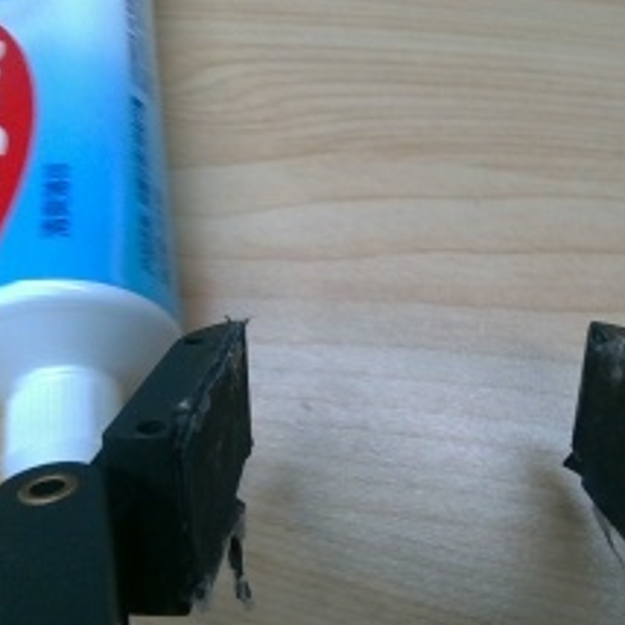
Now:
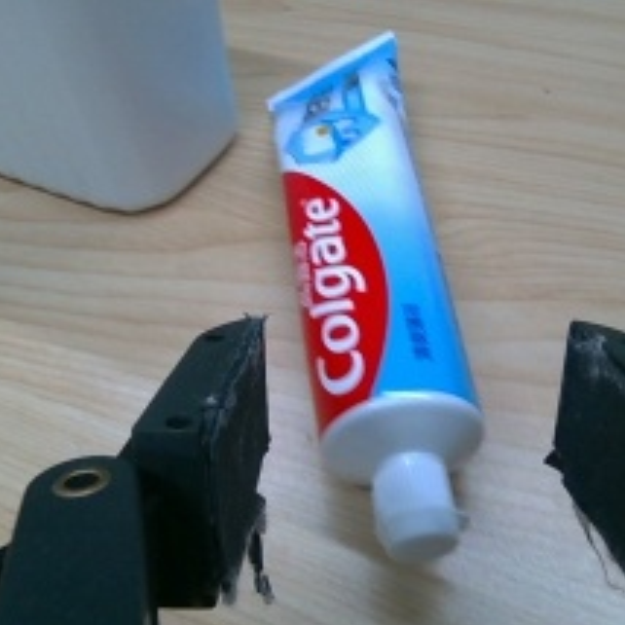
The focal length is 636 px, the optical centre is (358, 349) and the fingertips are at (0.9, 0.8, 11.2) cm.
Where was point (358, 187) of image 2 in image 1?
[33, 20]
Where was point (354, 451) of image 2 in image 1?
out of view
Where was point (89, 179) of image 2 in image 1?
out of view
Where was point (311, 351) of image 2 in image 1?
out of view
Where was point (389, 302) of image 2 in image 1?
[29, 163]
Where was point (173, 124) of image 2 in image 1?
out of view
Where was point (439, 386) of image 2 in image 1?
[80, 273]
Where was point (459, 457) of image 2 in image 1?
[142, 365]
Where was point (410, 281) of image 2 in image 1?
[69, 134]
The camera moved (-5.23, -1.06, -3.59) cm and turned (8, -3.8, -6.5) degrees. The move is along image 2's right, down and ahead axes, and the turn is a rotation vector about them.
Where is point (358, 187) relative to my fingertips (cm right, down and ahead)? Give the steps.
In image 1: (33, 20)
Lens distortion: small
With the camera's turn undone = (33, 20) rotated by (-8, 3.8, 6.5) degrees = (133, 104)
Disparity in x = 133 - 358 = -225 px
Pixels from centre = 133 - 358 = -225 px
Depth = (focal length * move right - pixels from centre * move ahead) / disparity = (636 * (-5.23) - (-225) * (-3.59)) / (-225) = (-3326.28 - 807.75) / (-225) = -4134.03 / (-225) = 18.4 cm
Right of the camera = (x - centre x) * depth / focal length = (358 - 358) * 18.4 / 636 = 0.0 cm
Down from the camera = (y - centre y) * depth / focal length = (187 - 349) * 18.4 / 636 = -4.7 cm
Offset = (right, down, depth) - fingertips = (0.0, -4.7, 18.4) - (0.9, 0.8, 11.2) = (-0.9, -5.5, 7.2) cm
Between the fingers? no
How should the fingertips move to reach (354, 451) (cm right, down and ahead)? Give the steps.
In image 1: out of view, so can't triangulate
Depth by eye ≈ 13.5 cm
Right of the camera = (x - centre x) * depth / focal length = (354 - 358) * 13.5 / 636 = -0.1 cm
Down from the camera = (y - centre y) * depth / focal length = (451 - 349) * 13.5 / 636 = 2.2 cm
Offset = (right, down, depth) - fingertips = (-0.1, 2.2, 13.5) - (0.9, 0.8, 11.2) = (-1.0, 1.4, 2.3) cm
Between the fingers? no
